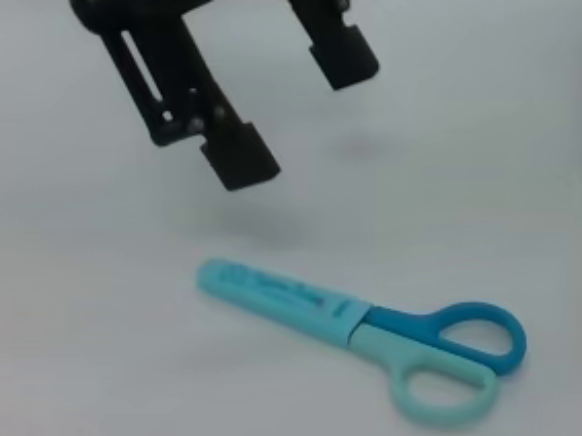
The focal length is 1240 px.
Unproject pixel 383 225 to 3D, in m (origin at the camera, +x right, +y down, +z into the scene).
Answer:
(0.035, 0.003, 0.469)

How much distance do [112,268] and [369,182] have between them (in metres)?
0.10

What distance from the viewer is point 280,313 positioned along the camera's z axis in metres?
0.43

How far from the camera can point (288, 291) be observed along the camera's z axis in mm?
435

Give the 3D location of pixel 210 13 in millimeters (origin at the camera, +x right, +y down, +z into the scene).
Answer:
(-40, -101, 614)

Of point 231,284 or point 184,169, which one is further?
point 184,169

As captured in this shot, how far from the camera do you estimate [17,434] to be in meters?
0.41

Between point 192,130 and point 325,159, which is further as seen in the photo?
point 325,159

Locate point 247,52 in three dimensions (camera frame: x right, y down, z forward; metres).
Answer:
(-0.020, -0.077, 0.580)

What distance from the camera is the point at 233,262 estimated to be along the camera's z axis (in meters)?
0.46

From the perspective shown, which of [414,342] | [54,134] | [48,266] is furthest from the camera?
[54,134]

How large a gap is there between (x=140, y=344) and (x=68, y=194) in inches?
3.82

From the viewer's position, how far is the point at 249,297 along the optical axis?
437 mm

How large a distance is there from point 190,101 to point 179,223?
85 millimetres

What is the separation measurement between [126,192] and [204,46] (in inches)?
4.51

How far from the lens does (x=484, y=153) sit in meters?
0.50

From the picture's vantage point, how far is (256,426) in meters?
0.40

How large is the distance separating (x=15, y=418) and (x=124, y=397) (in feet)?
0.11

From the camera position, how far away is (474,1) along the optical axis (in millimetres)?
599

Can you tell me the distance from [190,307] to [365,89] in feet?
0.49

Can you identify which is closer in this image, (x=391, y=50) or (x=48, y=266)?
(x=48, y=266)

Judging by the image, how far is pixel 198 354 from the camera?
0.43 metres

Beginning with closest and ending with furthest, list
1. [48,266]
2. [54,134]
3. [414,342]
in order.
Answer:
[414,342] → [48,266] → [54,134]
